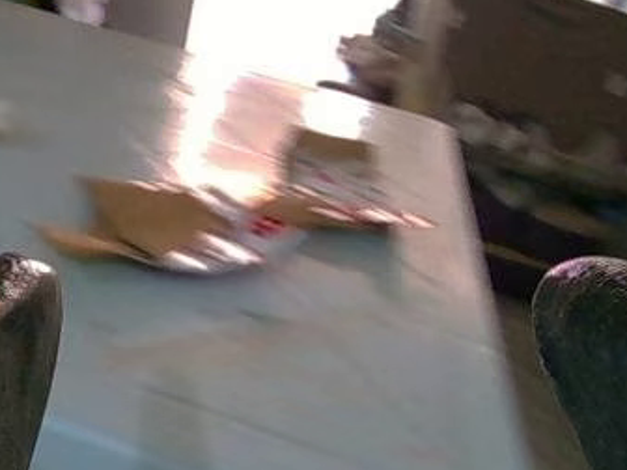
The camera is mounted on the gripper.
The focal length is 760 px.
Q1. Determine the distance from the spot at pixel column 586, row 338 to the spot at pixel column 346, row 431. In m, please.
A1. 0.214 m

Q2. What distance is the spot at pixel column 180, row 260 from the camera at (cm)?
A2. 36.6 cm

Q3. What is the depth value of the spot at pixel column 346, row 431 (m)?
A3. 0.297 m

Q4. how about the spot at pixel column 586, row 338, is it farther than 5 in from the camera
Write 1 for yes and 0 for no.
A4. 0

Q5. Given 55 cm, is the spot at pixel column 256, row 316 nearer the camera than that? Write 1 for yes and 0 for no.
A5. 1

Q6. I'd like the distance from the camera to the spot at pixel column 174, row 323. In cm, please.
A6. 33.2 cm

